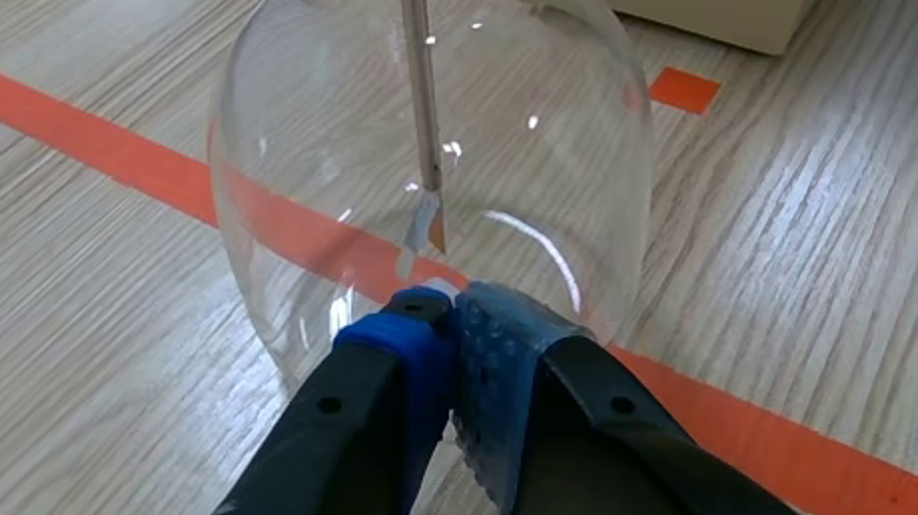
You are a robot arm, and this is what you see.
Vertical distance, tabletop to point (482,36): 0.094 m
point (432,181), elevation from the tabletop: 0.073 m
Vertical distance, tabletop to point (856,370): 0.000 m
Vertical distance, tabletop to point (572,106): 0.076 m
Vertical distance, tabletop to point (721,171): 0.000 m
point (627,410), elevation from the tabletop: 0.073 m
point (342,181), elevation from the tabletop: 0.074 m
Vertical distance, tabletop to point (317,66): 0.091 m
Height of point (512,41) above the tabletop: 0.091 m
